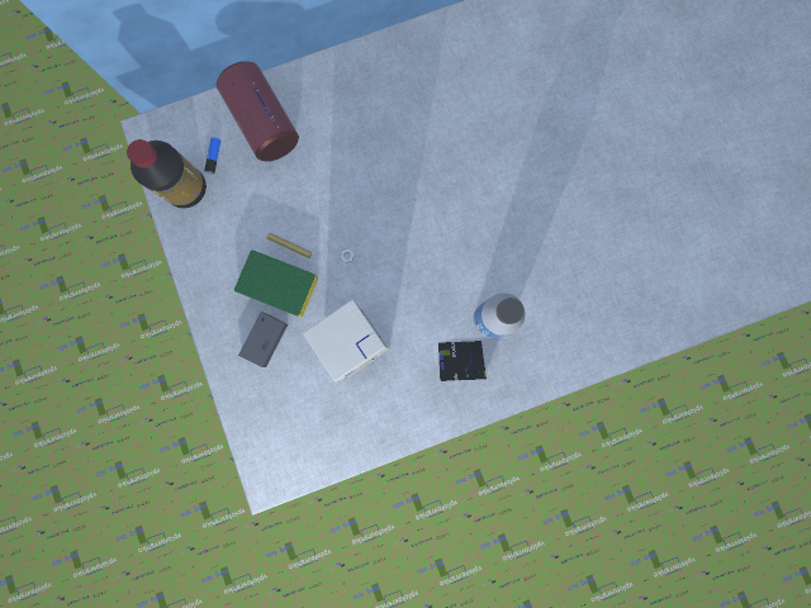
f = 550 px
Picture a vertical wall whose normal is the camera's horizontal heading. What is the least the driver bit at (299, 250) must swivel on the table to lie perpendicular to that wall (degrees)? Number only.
66
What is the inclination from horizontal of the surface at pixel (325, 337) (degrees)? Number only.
0
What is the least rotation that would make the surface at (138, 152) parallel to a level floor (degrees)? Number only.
0
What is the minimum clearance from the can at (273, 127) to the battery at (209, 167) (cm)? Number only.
3.8
